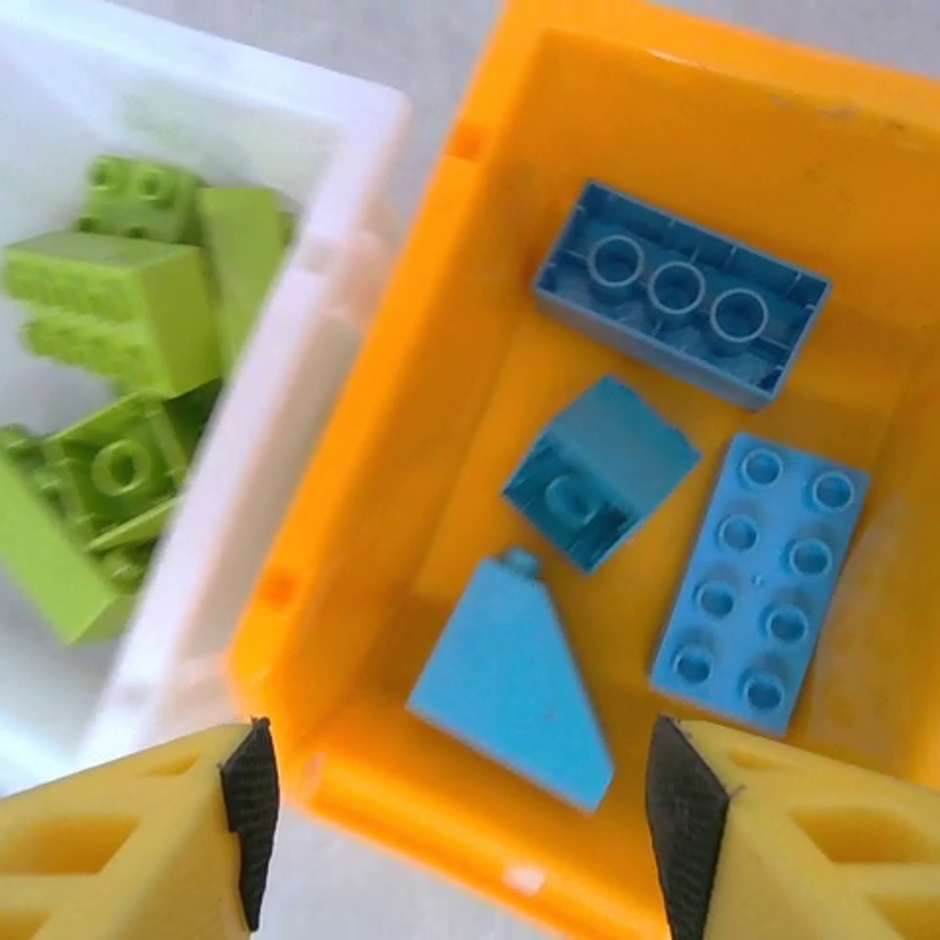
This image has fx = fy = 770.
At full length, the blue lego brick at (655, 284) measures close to 0.06 meters.
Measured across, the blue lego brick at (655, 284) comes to 0.03 meters.
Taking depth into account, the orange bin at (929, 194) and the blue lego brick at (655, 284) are 0.06 meters apart.
